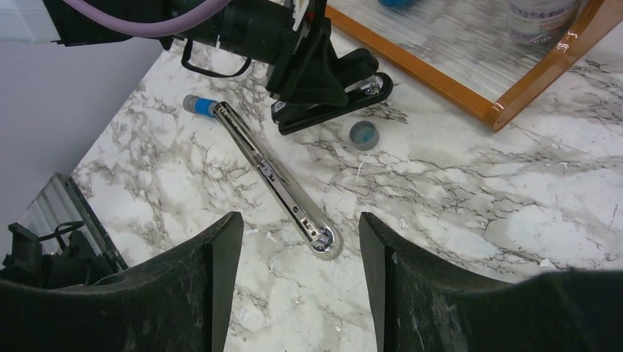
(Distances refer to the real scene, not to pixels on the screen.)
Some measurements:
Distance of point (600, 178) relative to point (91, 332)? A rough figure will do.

About 36 centimetres.

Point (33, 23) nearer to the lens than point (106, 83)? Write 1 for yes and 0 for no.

1

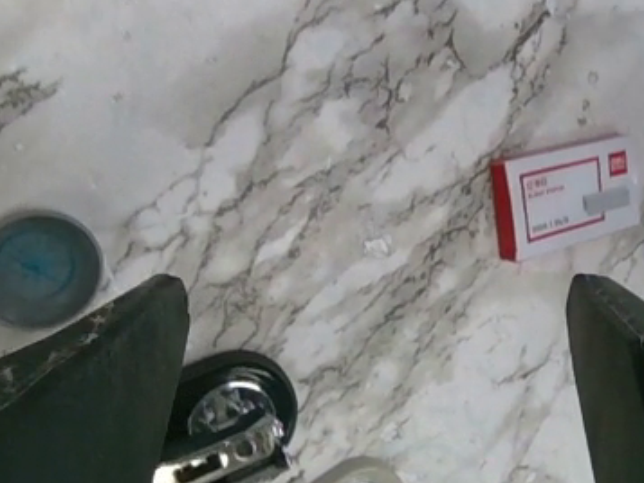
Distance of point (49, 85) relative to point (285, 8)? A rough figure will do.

About 8 centimetres.

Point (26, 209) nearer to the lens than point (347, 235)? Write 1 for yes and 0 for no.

1

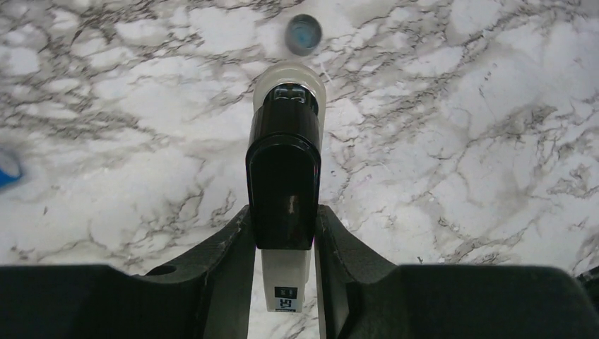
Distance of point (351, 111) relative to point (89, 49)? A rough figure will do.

About 23 centimetres.

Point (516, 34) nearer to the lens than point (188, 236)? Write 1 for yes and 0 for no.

0

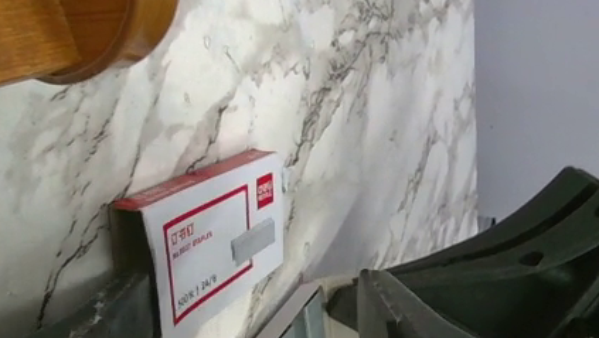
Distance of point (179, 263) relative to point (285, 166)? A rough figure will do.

About 8 centimetres.

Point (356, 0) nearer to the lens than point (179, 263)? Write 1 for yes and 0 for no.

0

